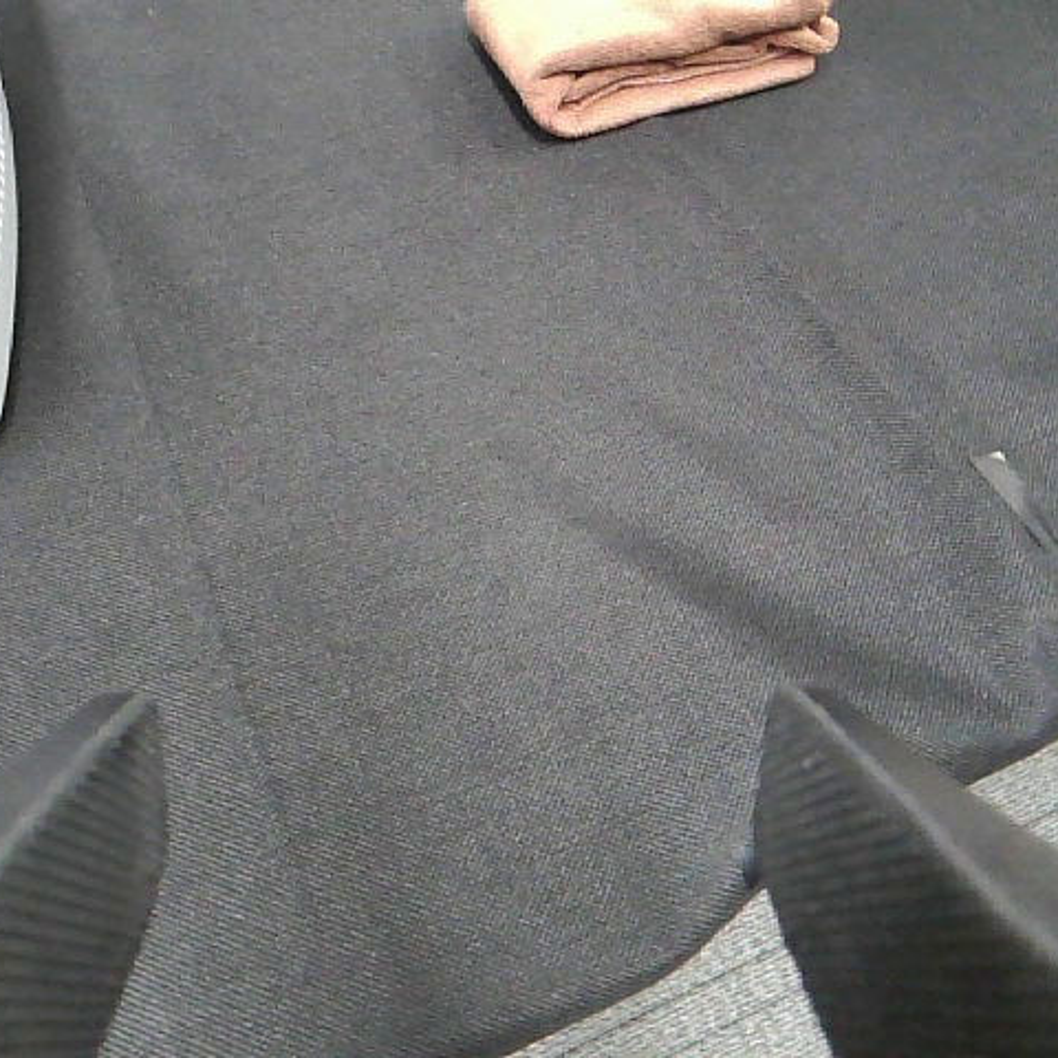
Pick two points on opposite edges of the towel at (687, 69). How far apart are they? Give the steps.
True size ≈ 16.8 cm
Edges: (499, 69), (814, 69)
Apparent size = 814 - 499 = 315 px
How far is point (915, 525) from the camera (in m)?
0.408
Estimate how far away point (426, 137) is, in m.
0.550
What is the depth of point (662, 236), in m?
0.504
